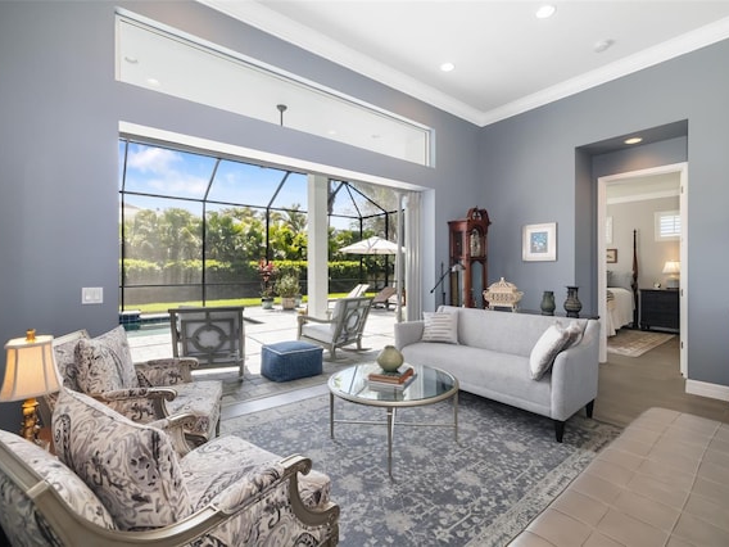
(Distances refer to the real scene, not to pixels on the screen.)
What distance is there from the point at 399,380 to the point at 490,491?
2.68ft

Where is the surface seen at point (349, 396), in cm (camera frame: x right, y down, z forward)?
(-9, 78, 231)

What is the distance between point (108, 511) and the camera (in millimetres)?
969

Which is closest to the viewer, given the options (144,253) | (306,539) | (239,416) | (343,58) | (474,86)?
(306,539)

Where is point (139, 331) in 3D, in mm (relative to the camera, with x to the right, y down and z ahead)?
(-4217, 1098, 6880)

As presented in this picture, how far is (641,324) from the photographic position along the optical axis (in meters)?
6.82

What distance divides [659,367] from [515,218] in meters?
2.58

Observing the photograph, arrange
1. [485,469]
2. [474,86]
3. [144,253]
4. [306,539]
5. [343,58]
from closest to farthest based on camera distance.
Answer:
[306,539], [485,469], [343,58], [474,86], [144,253]

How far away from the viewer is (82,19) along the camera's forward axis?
265 cm

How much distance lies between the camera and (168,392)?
1.98m

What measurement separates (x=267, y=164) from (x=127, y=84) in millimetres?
1421

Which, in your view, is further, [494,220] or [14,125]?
[494,220]

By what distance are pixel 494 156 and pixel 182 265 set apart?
7092 millimetres

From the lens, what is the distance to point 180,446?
175 centimetres

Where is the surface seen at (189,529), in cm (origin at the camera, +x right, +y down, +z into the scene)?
(-47, 69, 98)

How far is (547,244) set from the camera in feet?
15.8

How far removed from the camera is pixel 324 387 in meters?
3.86

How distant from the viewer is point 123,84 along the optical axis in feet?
9.15

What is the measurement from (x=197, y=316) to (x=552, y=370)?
3426mm

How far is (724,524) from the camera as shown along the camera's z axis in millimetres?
1114

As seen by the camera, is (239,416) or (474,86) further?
(474,86)

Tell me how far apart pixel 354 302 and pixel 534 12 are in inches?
143

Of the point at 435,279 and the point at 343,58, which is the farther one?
the point at 435,279
